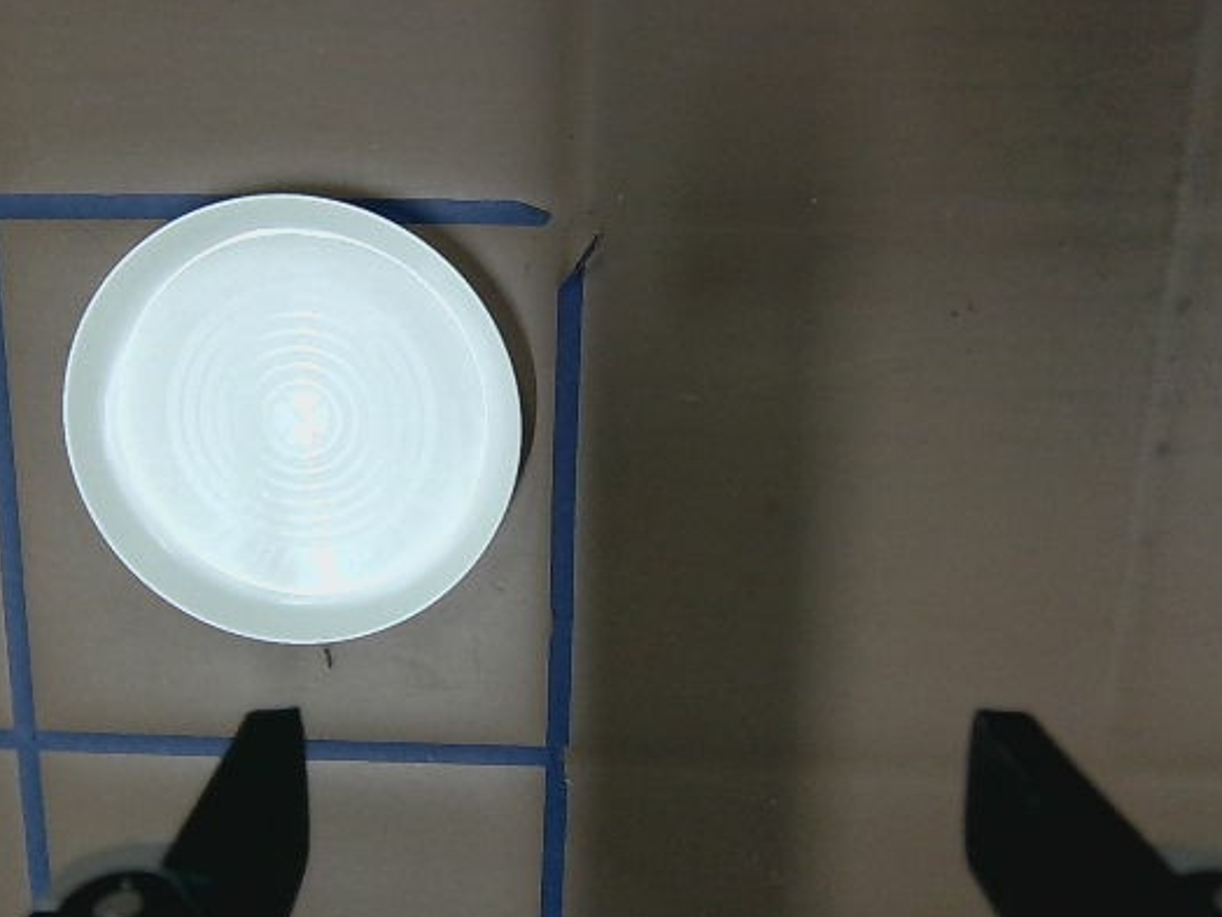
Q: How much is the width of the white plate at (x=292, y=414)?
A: 0.184 m
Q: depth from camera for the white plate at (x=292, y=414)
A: 0.444 m
